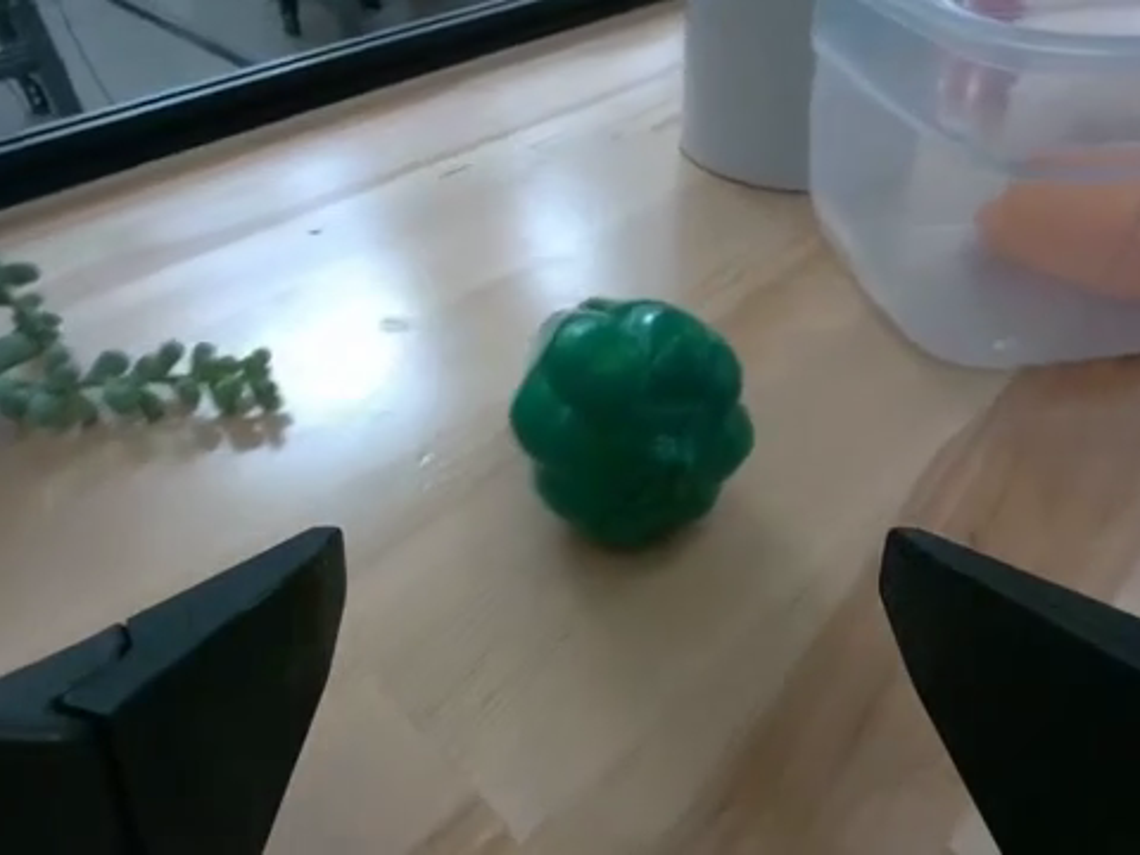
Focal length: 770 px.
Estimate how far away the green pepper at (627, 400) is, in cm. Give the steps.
Actual size ≈ 4.9 cm
Edges: (586, 303), (681, 529)
Size in the image = √((681 - 586)² + (529 - 303)²) = 245 px
Depth = focal length · actual size / size in the image = 770 · 4.9 / 245 = 15.4 cm
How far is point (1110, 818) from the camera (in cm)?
7.0
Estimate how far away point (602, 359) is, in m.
0.142
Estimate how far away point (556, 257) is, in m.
0.255
